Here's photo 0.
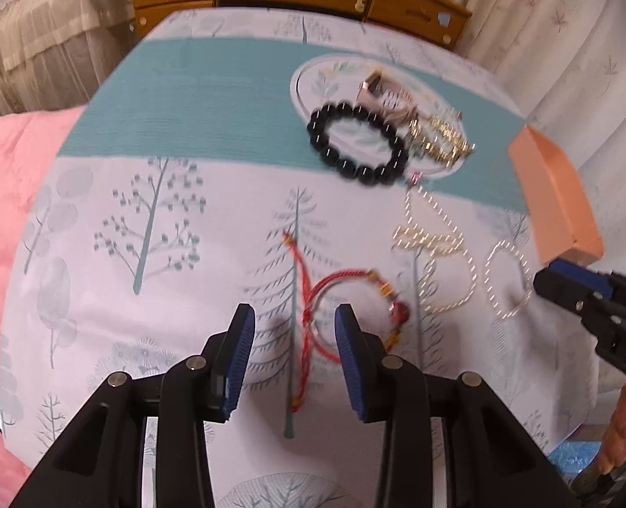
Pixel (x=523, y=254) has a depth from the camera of 21.7 cm.
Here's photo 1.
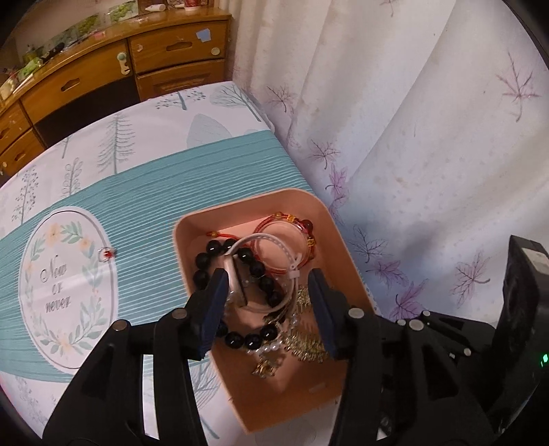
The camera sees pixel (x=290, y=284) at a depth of 16.5 cm.
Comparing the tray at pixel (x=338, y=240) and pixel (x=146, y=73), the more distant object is pixel (x=146, y=73).
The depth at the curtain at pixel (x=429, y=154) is 18.1 cm.
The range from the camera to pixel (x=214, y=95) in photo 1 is 30.6 cm.
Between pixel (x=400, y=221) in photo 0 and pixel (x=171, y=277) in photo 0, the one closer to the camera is pixel (x=171, y=277) in photo 0.
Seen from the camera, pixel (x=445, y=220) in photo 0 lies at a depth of 20.8 cm.
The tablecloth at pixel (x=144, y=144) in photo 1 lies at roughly 24.0 cm from the camera.
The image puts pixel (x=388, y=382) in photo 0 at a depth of 7.3 cm.
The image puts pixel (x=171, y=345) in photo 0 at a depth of 13.9 cm.
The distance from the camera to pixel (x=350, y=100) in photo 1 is 31.4 cm.
